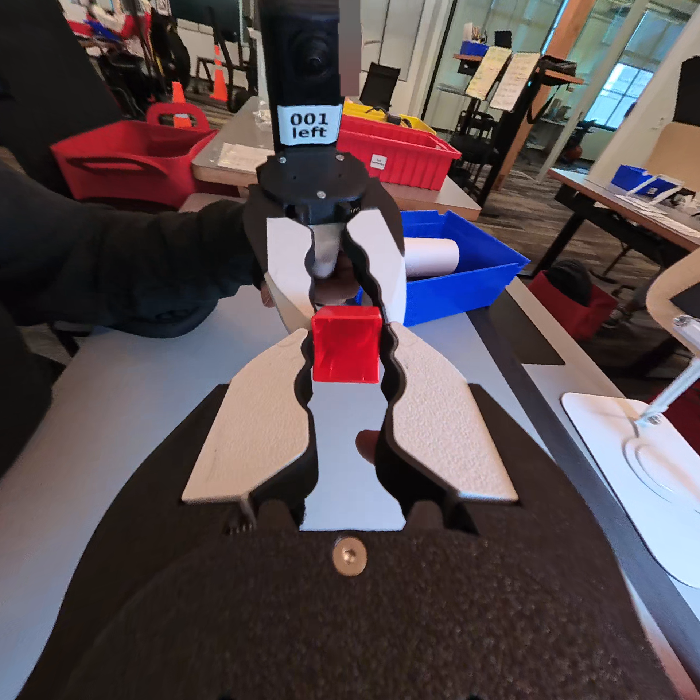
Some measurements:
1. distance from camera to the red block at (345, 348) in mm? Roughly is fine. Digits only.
136
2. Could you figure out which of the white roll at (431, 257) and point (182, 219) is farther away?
white roll at (431, 257)
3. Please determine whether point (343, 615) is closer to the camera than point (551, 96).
yes
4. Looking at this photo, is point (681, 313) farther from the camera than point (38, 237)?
yes
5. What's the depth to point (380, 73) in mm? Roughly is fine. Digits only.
3433
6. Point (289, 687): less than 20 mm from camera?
no
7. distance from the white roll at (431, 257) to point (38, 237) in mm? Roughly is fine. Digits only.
523
